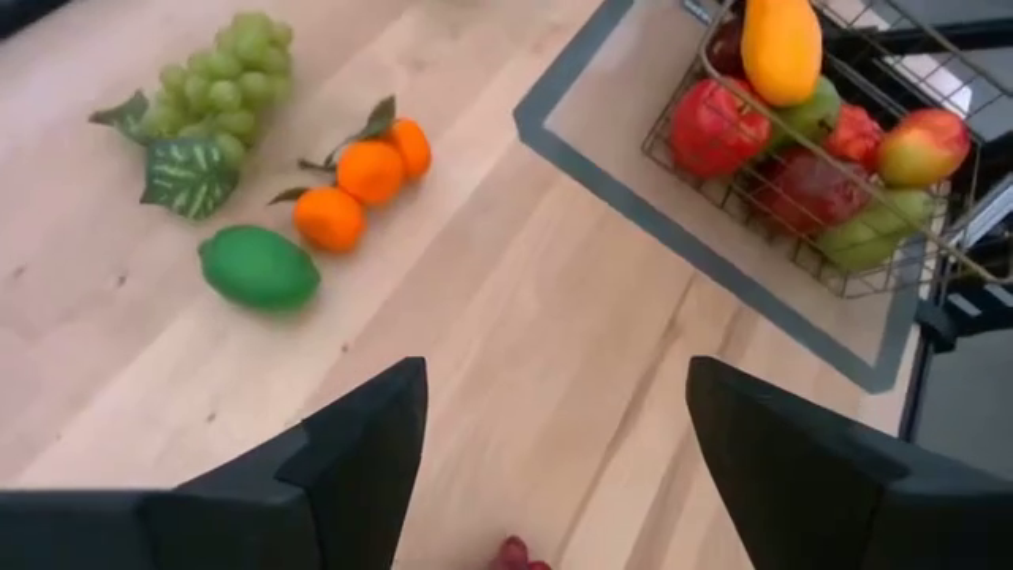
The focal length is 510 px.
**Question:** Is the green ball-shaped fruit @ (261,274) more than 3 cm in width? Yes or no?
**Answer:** Yes

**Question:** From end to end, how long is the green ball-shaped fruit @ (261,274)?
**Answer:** About 6.5 cm

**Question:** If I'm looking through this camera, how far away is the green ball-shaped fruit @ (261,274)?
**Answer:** About 29.0 cm

